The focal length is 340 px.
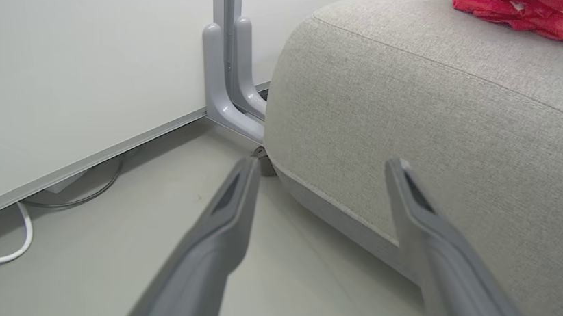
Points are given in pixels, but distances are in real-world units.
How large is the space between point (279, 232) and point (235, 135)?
0.927ft

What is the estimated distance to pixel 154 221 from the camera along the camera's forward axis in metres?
0.562

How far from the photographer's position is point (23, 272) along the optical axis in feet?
1.582

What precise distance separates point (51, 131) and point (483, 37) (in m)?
0.551

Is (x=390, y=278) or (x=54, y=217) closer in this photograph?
(x=390, y=278)

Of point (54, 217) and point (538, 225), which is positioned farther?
point (54, 217)

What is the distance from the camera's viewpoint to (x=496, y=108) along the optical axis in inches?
10.69

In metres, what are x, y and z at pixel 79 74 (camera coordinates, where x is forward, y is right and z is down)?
(0.475, -0.267, -0.112)

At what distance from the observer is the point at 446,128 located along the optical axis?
0.300 m

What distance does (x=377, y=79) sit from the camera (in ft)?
1.107

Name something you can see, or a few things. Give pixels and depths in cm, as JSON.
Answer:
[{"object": "pale wall panel", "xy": [33, 45], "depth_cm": 41.9}, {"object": "grey metal post", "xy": [227, 45], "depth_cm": 65.7}, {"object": "seat", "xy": [510, 148], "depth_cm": 26.6}]

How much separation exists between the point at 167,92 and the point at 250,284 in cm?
34.9

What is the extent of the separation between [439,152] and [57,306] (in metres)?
0.488

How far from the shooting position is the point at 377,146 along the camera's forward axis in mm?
357

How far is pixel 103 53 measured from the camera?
1.592ft

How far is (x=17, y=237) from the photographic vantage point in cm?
52.1

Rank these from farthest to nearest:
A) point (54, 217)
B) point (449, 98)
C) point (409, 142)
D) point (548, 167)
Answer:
point (54, 217) → point (409, 142) → point (449, 98) → point (548, 167)

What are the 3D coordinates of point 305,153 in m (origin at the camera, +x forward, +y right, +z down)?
(0.445, 0.031, -0.006)
